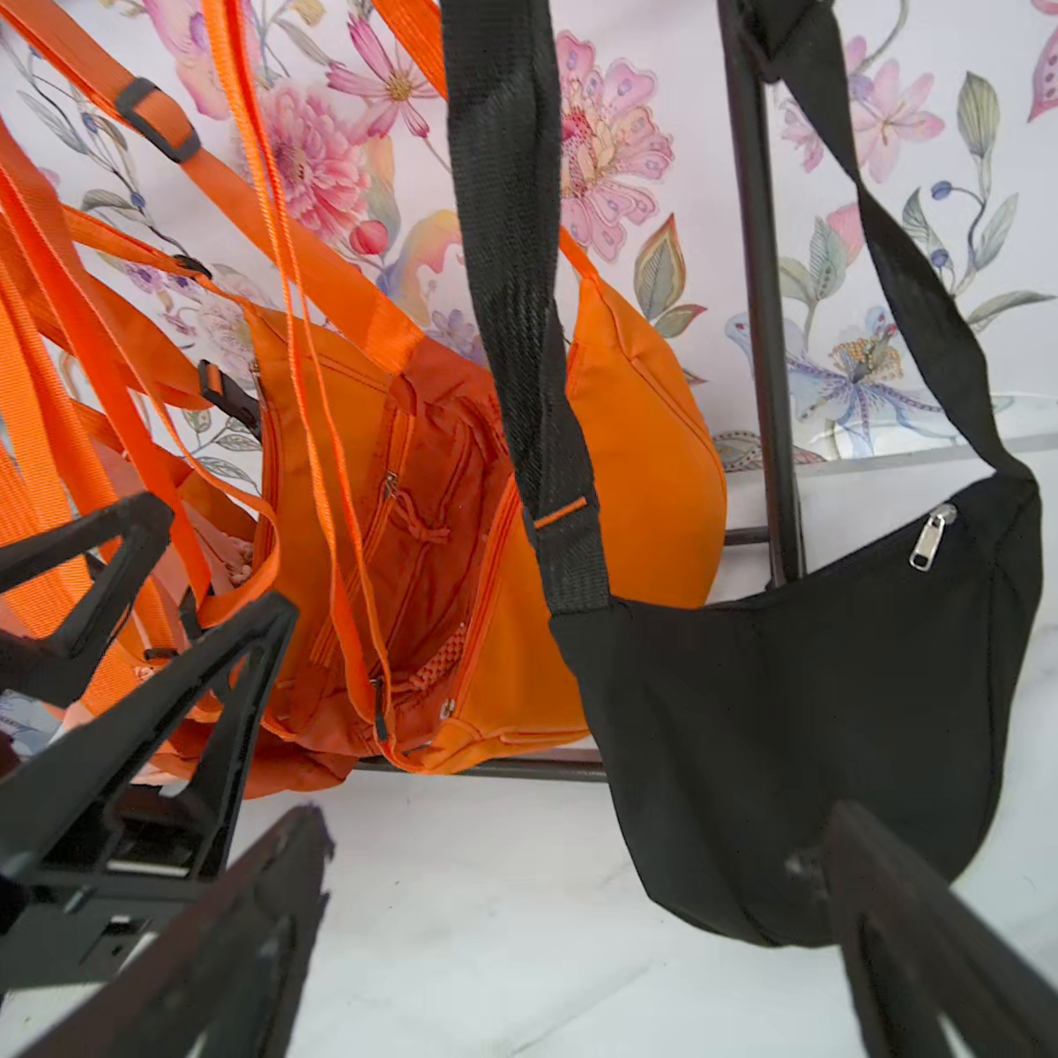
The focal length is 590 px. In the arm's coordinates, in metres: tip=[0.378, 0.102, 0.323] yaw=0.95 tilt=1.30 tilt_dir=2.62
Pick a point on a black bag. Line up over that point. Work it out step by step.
Black bag: at (799, 714)
Going straight down, the gripper lands: below the picture
Error right in the picture ≈ 0.051 m
Error up in the picture ≈ 0.128 m
Picture right, in the arm's axes = (cos(yaw), sin(yaw)) = (cos(0.95), sin(0.95)) = (0.582, 0.813)
Picture up, in the arm's axes = (-sin(yaw), cos(yaw)) = (-0.813, 0.582)
Move = error right × picture right + error up × picture up = 0.051 × (0.582, 0.813) + 0.128 × (-0.813, 0.582) = (-0.074, 0.116) m
New position = tip + move = (0.378, 0.102) + (-0.074, 0.116) = (0.304, 0.218) m
Distance to move = √((-0.074)² + 0.116²) = 0.138 m
Already lined up (within 0.02 m)? 0.138 ≥ 0.02, so no
